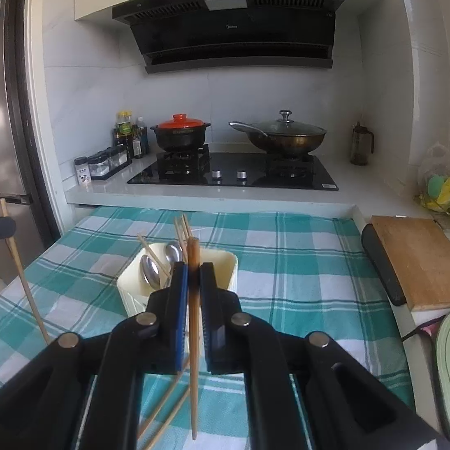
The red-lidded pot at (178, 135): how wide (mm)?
Around 203mm, I'd say.
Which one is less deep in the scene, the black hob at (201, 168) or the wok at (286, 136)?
Closer: the wok
